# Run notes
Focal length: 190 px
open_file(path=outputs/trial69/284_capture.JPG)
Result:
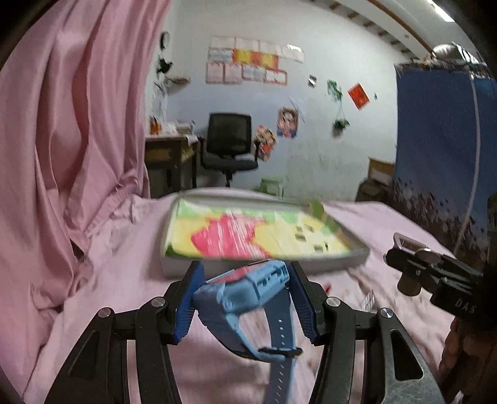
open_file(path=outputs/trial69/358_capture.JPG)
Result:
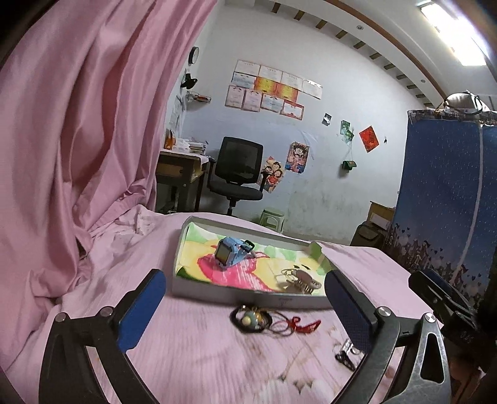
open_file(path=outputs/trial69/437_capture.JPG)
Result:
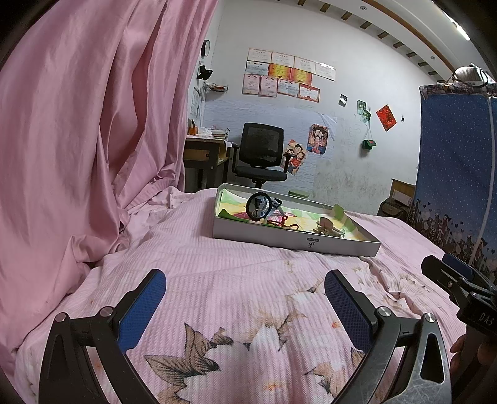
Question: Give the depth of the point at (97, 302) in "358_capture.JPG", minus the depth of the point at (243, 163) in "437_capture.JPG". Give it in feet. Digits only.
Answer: -6.2

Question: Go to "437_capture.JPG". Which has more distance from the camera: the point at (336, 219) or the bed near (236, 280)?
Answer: point at (336, 219)

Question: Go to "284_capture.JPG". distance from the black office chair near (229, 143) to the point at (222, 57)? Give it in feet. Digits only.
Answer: 3.6

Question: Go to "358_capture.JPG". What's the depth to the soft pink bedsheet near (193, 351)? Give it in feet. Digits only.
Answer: 0.5

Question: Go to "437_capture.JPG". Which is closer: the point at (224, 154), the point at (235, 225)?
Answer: point at (235, 225)

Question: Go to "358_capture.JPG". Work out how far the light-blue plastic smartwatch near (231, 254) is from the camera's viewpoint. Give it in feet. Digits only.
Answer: 1.1

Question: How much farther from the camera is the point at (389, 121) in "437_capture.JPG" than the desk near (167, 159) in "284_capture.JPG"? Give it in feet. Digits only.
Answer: 3.3

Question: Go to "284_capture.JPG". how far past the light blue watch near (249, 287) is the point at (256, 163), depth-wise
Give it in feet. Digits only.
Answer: 5.3

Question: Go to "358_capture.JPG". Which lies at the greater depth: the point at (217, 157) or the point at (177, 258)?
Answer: point at (217, 157)

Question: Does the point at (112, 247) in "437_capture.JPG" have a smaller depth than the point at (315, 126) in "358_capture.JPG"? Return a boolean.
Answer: true

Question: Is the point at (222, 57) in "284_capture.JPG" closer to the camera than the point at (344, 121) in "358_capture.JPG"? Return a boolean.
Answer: true

